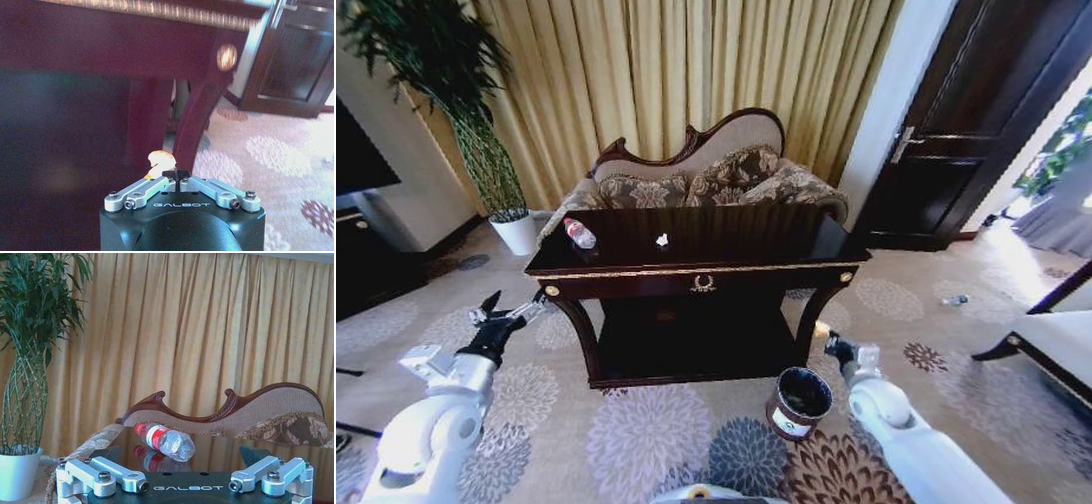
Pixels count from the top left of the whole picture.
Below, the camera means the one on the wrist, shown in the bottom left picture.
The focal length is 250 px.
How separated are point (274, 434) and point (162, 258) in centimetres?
198.6

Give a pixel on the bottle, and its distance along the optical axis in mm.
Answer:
(165, 441), 575 mm

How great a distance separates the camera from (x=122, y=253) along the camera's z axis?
8.502 ft

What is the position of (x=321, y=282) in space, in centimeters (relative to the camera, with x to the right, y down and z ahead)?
(160.6, -98.6, 265.0)

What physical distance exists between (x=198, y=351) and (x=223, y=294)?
0.627m

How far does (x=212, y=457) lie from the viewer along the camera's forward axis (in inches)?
24.33

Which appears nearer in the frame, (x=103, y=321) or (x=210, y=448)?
(x=210, y=448)

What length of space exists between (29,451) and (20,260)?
1415 millimetres

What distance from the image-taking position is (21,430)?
6.575ft

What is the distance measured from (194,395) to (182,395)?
0.391ft

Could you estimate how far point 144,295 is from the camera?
2.598 metres

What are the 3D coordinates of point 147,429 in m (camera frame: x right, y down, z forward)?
(-0.049, 0.129, 0.633)

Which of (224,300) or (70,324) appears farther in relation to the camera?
(224,300)

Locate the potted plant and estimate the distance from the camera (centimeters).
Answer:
(22,362), 185.4 centimeters

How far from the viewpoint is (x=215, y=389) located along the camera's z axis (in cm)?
256.1

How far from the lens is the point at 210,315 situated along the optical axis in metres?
2.610

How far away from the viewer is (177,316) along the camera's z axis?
8.450 ft

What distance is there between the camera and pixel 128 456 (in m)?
0.558

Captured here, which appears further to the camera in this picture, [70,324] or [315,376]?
[315,376]
